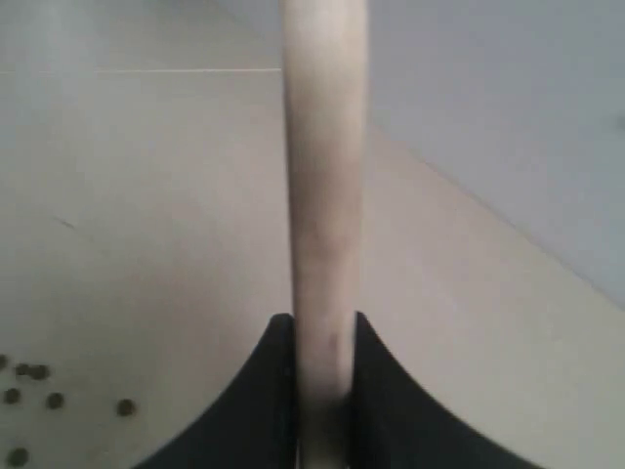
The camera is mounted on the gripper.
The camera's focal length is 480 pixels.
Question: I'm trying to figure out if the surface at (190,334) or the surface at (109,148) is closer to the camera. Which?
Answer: surface at (190,334)

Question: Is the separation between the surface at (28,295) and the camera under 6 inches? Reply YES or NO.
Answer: NO

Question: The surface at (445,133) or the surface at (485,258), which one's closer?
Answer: surface at (485,258)

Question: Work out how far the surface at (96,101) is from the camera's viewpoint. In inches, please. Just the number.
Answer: 22.1

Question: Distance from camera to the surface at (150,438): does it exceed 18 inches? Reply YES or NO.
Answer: NO

